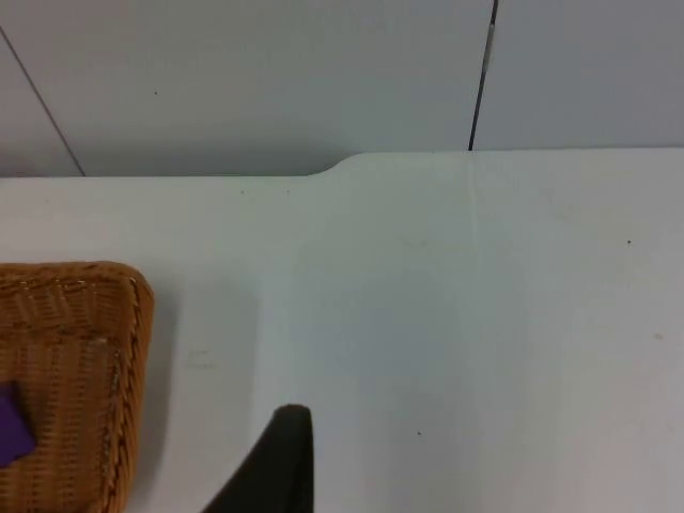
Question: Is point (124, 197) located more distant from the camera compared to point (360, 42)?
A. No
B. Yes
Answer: B

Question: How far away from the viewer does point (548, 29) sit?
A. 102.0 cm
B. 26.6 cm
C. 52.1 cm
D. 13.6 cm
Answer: C

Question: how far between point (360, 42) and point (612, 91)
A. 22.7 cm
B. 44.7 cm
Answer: A

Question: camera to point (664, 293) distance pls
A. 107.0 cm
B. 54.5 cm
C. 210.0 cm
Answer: B

